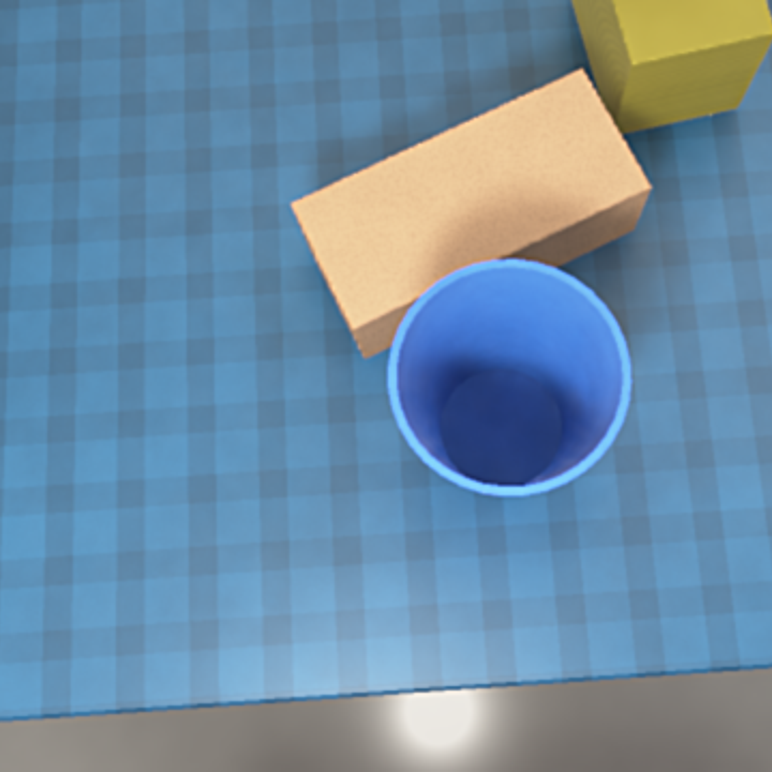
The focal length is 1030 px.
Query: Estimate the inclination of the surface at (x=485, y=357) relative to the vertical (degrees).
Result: 7°
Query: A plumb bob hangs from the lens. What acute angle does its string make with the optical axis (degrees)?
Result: 14°
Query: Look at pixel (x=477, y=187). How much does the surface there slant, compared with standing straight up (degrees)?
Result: 90°
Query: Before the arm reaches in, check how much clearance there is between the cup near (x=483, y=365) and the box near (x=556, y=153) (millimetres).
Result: 22 mm
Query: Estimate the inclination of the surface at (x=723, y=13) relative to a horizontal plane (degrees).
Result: 0°
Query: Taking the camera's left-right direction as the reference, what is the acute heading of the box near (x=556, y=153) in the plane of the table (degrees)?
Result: 26°
